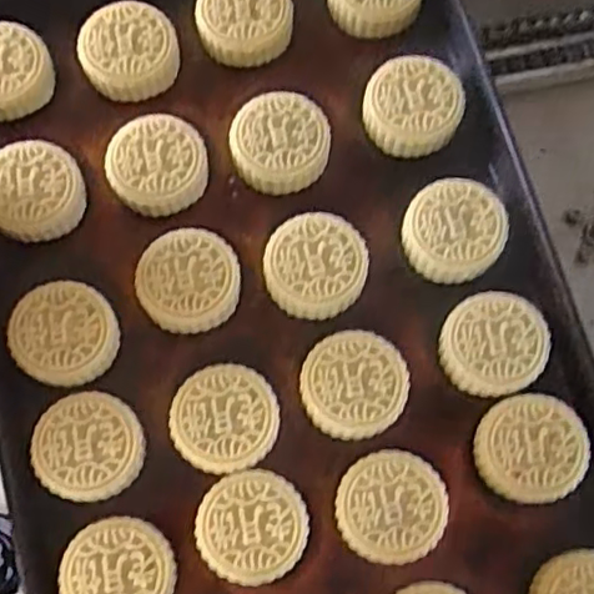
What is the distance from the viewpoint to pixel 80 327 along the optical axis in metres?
0.514

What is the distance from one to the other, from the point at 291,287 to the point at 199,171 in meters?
0.111

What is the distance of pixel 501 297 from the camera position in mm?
527

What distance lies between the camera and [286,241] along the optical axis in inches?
21.01

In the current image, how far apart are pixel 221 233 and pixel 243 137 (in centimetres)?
7.3

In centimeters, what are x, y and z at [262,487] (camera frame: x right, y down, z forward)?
(-2.2, 12.4, 47.8)

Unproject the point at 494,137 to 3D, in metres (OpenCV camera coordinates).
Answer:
(0.146, -0.116, 0.572)

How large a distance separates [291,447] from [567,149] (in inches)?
13.57

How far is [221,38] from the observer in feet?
1.934

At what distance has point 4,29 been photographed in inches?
22.72

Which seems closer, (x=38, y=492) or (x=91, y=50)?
(x=38, y=492)

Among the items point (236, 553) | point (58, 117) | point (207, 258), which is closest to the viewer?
point (236, 553)

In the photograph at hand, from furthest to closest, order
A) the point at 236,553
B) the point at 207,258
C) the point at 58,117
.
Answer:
the point at 58,117, the point at 207,258, the point at 236,553

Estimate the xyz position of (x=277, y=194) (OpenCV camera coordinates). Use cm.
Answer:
(-1.4, -7.4, 56.4)

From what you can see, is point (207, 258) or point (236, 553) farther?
point (207, 258)

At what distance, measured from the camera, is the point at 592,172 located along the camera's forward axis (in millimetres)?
650

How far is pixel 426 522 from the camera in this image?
1.558ft

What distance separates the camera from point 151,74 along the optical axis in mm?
588

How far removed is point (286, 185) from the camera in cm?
55.2

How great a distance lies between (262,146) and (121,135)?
0.338ft

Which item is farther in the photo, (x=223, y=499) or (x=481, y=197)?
(x=481, y=197)

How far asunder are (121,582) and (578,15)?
550 millimetres

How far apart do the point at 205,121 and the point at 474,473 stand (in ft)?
1.079
